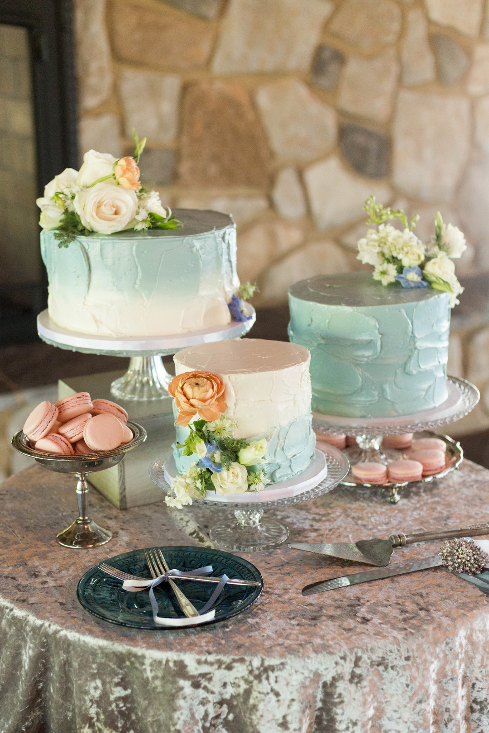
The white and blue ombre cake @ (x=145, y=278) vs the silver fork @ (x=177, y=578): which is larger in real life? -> white and blue ombre cake
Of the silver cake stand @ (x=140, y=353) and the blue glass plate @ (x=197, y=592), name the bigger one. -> silver cake stand
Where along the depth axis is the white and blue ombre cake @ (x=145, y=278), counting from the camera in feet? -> 5.1
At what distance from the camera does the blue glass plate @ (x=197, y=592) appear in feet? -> 4.3
